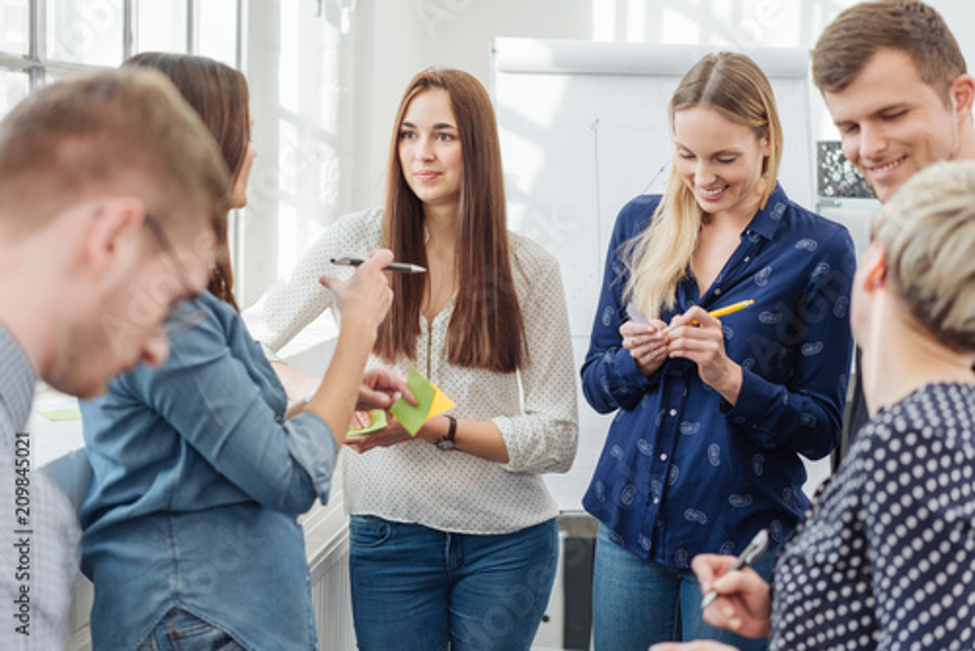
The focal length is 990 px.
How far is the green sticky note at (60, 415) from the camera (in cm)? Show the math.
Edge pixels: (43, 416), (80, 413)
Actual size ≈ 6.5 cm
Size in the image = √((80 - 43)² + (416 - 413)²) = 37 px
Depth = focal length × actual size / size in the image = 990 × 6.5 / 37 = 173.9 cm
